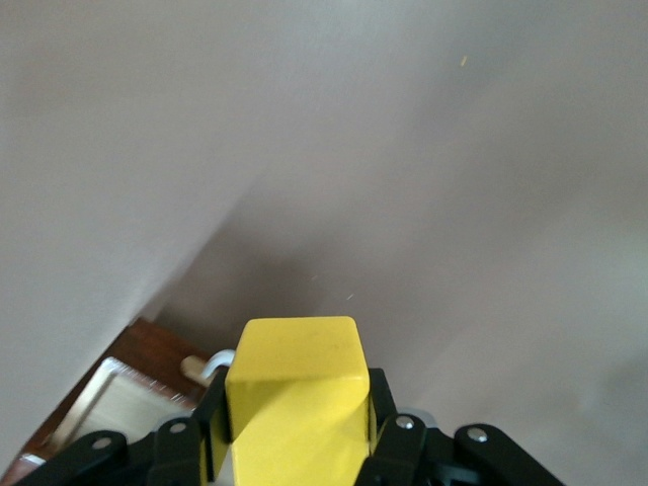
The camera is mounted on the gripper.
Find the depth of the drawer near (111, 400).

40.8 centimeters

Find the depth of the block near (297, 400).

14.1 centimeters

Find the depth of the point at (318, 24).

42.4 centimeters

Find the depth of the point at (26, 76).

41.9 centimeters

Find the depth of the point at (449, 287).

53.0 centimeters

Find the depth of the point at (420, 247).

51.0 centimeters

